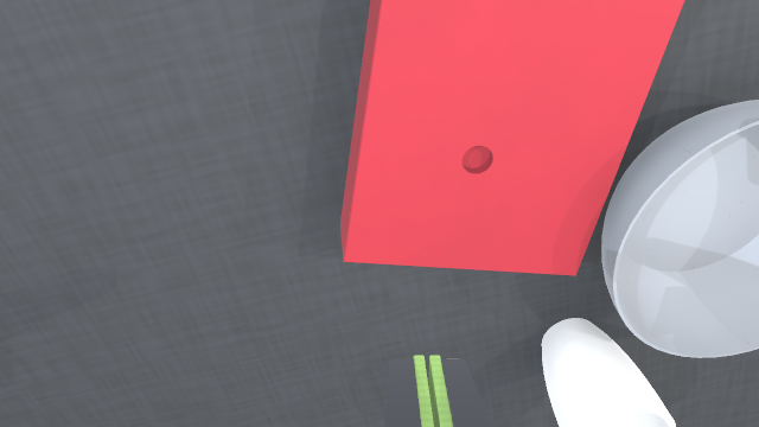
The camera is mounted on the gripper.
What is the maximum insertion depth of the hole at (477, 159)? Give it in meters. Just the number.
0.005
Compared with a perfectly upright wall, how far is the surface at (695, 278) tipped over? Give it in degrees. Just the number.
37
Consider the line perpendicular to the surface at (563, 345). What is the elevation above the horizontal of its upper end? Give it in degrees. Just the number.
11
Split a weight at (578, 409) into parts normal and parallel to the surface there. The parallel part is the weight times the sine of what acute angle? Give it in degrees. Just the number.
89
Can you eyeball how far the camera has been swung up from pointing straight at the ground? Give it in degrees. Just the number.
32
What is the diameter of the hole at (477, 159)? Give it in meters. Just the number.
0.014
